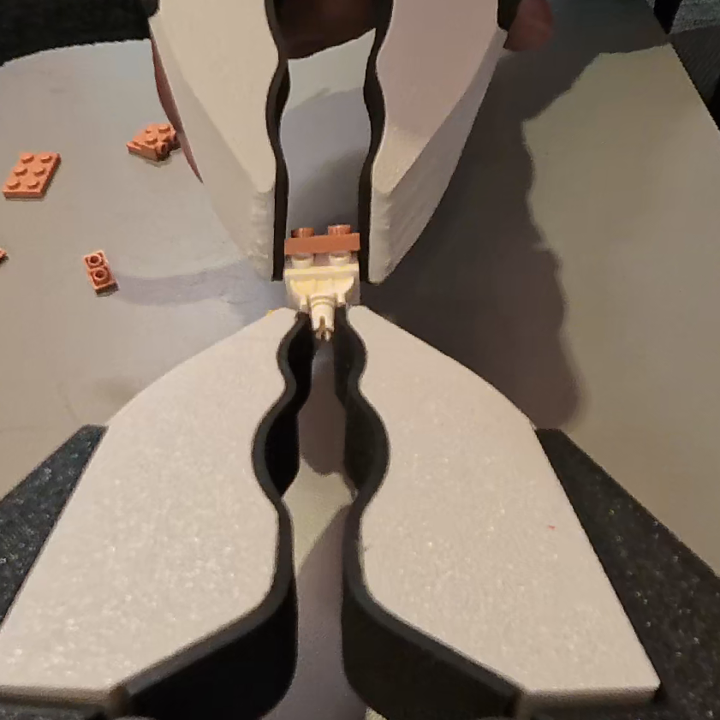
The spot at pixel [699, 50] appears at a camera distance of 0.362 metres.
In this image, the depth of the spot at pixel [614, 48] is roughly 0.310 metres.
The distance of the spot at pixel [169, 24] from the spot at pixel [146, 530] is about 0.104 metres.
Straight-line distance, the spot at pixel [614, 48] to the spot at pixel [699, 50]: 0.082 metres.
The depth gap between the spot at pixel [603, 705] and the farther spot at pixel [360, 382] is 0.040 metres.
